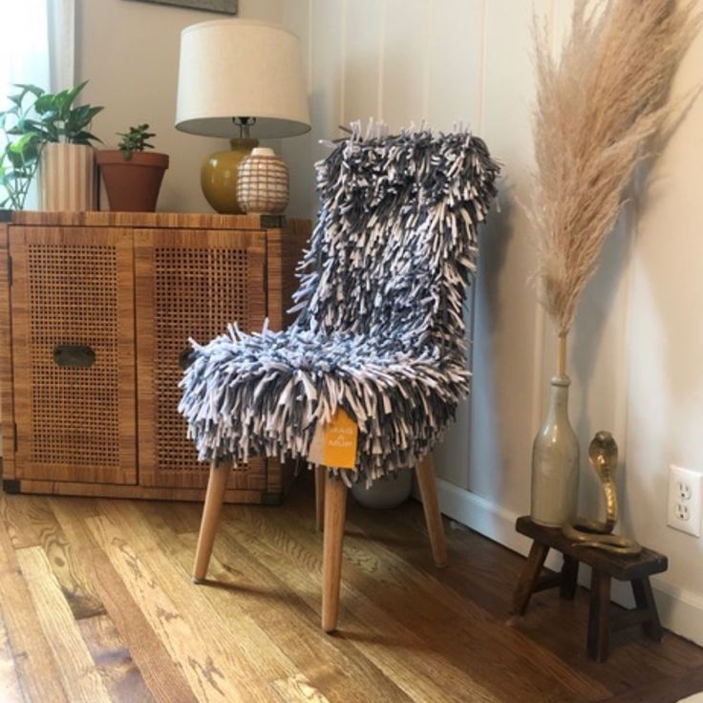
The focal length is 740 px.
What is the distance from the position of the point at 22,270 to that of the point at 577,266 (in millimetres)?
1288

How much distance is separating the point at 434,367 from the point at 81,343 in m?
0.95

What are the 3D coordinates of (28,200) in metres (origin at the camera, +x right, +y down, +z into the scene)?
(-0.89, -0.42, 2.04)

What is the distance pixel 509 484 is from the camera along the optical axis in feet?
5.03

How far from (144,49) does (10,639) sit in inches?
65.5

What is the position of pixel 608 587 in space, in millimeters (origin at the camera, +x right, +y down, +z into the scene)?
(384, 353, 1107)

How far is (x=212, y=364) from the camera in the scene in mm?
1243

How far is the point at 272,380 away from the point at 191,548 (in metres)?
0.53

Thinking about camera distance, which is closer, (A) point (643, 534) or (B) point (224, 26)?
(A) point (643, 534)

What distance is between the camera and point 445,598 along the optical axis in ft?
4.31

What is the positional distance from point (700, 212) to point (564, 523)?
0.53 m

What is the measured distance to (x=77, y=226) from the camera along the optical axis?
1.74 metres

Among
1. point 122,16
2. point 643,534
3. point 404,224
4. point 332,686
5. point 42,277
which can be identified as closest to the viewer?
point 332,686

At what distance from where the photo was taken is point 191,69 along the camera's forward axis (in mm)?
1834

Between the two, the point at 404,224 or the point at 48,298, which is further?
the point at 48,298

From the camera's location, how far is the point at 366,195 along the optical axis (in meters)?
1.53

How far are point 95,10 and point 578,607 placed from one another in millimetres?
1964

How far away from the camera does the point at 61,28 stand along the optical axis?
6.63 ft

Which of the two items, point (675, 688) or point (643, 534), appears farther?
point (643, 534)

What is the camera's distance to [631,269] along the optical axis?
1232 mm

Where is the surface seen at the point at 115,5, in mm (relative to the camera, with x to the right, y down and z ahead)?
(-674, -986, 2113)

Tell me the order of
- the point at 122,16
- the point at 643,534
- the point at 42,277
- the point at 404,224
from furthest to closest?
1. the point at 122,16
2. the point at 42,277
3. the point at 404,224
4. the point at 643,534

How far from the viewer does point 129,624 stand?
1200mm
